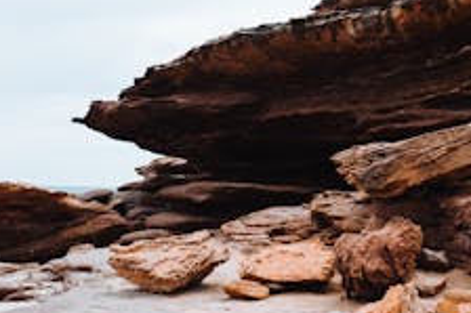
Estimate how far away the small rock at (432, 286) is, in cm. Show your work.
Edge pixels: (413, 281), (447, 281)
Real size: about 39.9 cm
Size in the image = 447 - 413 = 34 px
Focal length: about 610 px
Depth = focal length * real size / size in the image = 610 * 39.9 / 34 = 715.9 cm
